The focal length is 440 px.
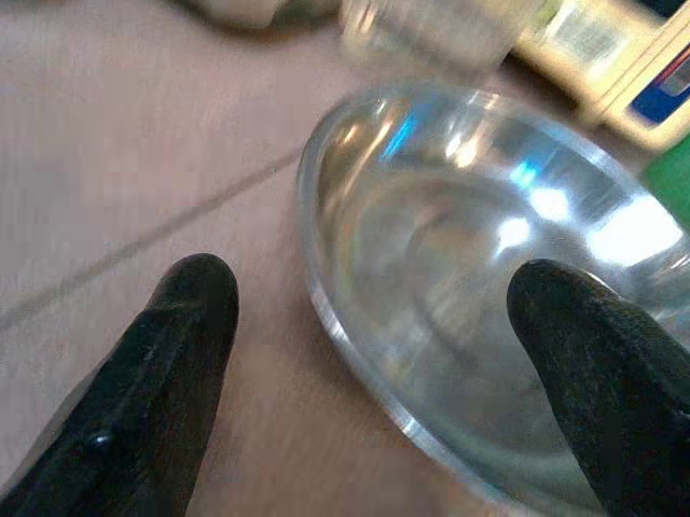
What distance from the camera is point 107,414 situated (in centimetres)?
5.5

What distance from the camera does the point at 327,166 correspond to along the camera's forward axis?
15.1 centimetres

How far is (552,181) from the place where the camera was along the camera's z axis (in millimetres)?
188

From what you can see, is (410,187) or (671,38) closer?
(410,187)

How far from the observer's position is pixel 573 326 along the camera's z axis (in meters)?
0.078

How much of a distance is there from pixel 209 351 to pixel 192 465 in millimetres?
19

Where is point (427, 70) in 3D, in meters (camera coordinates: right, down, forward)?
(0.039, -0.093, 0.213)

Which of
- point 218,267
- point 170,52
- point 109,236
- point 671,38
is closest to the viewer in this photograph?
point 218,267

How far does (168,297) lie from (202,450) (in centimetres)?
2.7

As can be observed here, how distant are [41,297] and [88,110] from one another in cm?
7.2

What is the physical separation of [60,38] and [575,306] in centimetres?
19.2

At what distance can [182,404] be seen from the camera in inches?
2.58

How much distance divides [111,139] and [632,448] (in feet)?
0.526

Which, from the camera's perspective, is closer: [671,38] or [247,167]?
[247,167]

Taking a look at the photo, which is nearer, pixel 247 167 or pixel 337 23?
pixel 247 167

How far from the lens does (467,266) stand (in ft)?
0.534

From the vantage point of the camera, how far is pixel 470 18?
197 millimetres

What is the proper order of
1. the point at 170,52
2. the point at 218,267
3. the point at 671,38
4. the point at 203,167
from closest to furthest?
1. the point at 218,267
2. the point at 203,167
3. the point at 170,52
4. the point at 671,38

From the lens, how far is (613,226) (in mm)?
185

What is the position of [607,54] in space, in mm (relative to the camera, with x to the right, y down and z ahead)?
(134, -106, 222)

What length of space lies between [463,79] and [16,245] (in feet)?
0.649

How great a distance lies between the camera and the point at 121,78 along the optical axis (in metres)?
0.160

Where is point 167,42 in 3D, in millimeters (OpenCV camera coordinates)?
(-75, -90, 180)
